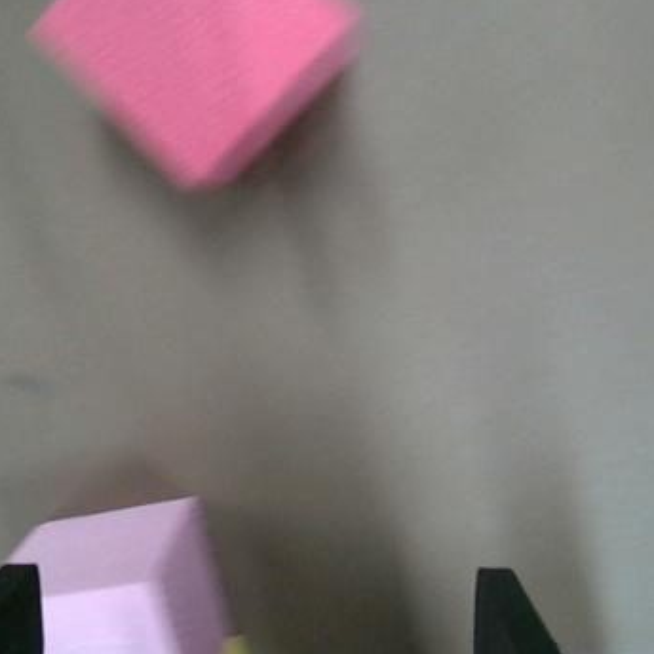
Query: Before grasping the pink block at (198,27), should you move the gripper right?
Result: no
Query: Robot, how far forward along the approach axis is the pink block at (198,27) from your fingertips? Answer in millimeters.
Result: 36
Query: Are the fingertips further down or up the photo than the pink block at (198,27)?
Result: down
